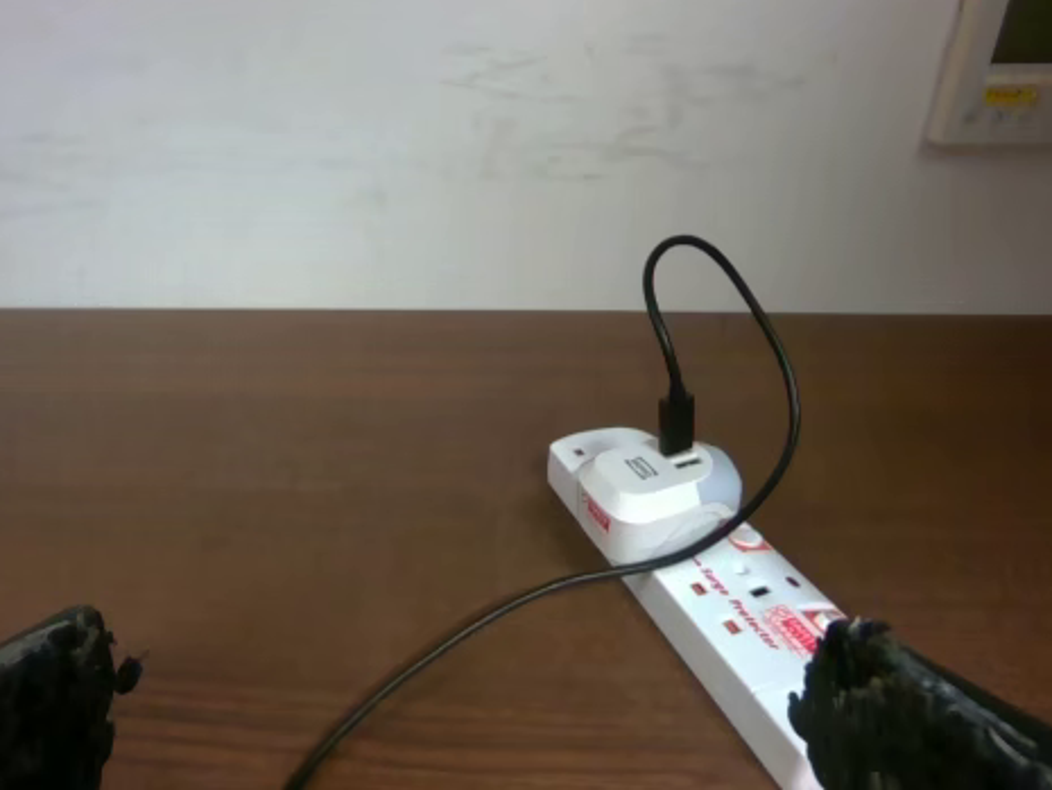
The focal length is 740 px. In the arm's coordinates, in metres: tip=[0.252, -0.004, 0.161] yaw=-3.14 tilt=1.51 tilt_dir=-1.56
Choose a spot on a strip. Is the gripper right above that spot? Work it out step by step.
Strip: pixel (713, 591)
Where the gripper would land: below the picture
Offset right in the picture: about 0.097 m
Offset up in the picture: about 0.163 m
Picture right, in the arm's axes = (cos(yaw), sin(yaw)) = (cos(-3.14), sin(-3.14)) = (-1.000, -0.002)
Picture up, in the arm's axes = (-sin(yaw), cos(yaw)) = (0.002, -1.000)
Move = offset right * picture right + offset up * picture up = 0.097 * (-1.000, -0.002) + 0.163 * (0.002, -1.000) = (-0.097, -0.163) m
Goal = tip + move = (0.252, -0.004) + (-0.097, -0.163) = (0.155, -0.167) m
Length of the move = sqrt((-0.097)^2 + (-0.163)^2) = 0.190 m
Lined up (within 0.02 m)? 0.190 >= 0.02, so no
